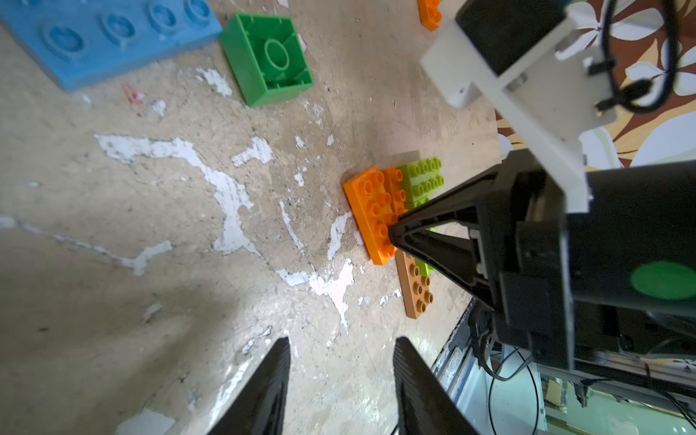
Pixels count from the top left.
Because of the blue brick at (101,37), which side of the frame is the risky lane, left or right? left
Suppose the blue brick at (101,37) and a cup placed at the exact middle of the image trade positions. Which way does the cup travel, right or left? left
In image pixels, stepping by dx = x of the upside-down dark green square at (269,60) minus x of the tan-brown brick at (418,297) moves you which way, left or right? left
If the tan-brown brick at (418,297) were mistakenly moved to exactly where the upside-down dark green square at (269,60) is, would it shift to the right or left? left
